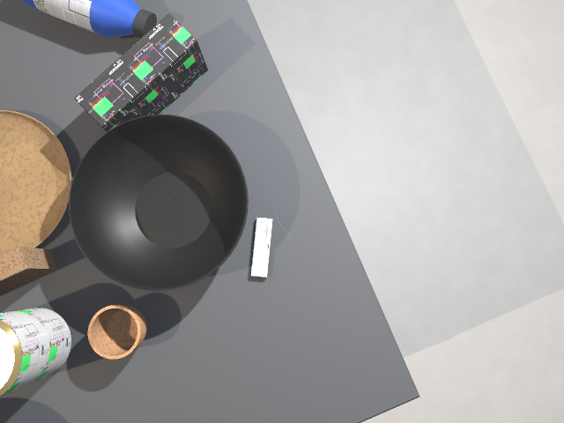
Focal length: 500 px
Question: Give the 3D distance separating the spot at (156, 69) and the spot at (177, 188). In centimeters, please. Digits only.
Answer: 13.0

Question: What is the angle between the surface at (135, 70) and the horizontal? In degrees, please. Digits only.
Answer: 0

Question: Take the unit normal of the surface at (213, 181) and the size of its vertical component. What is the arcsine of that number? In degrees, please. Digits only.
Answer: 57

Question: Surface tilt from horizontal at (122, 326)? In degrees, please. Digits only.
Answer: 0

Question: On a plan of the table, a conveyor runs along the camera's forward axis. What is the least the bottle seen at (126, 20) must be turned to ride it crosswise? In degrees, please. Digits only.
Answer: 23

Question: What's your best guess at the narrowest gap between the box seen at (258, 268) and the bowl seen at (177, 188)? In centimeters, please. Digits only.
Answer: 2.6

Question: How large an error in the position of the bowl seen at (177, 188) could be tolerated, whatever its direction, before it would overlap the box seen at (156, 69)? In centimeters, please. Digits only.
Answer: 0.4

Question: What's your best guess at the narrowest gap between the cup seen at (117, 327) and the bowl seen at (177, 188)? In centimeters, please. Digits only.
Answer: 2.4

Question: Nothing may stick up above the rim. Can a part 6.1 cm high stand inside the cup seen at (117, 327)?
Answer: No.

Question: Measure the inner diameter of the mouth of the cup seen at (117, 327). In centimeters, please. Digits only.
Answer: 4.7

